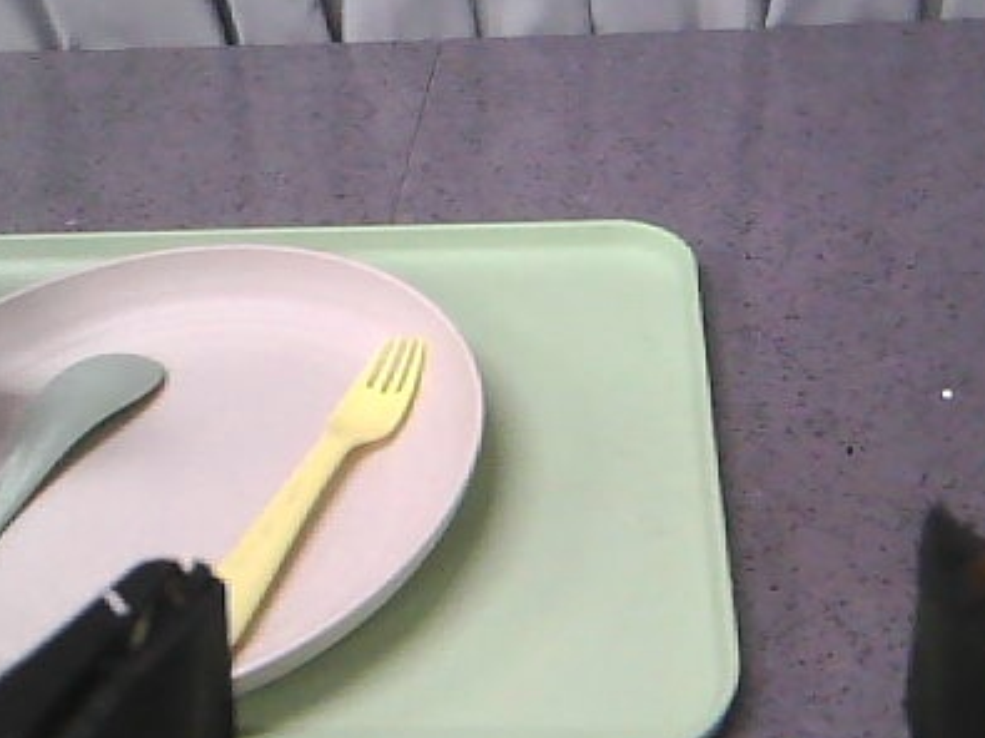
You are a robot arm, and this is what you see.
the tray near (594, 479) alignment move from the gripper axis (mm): 15 right and 134 down
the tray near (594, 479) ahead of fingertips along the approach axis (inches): 10.9
